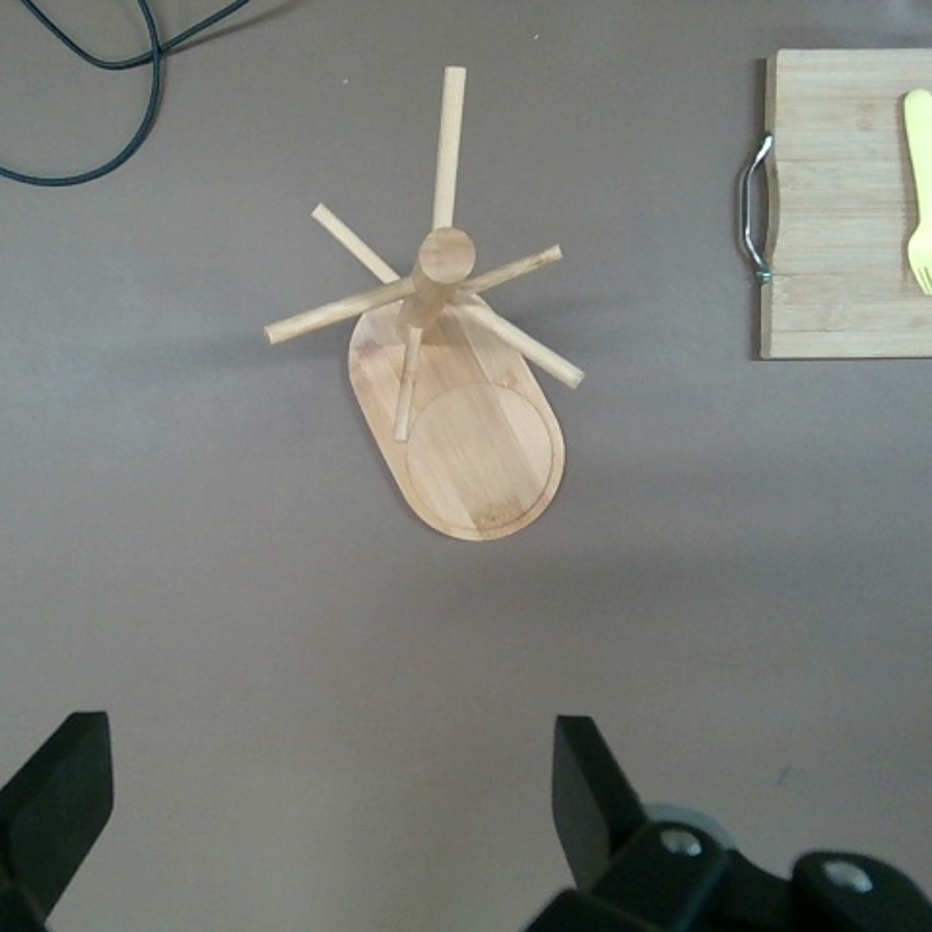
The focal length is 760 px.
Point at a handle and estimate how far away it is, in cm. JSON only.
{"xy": [919, 105], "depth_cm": 58.2}
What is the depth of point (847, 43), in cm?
59.7
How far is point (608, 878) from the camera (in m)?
0.10
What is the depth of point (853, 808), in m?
0.65
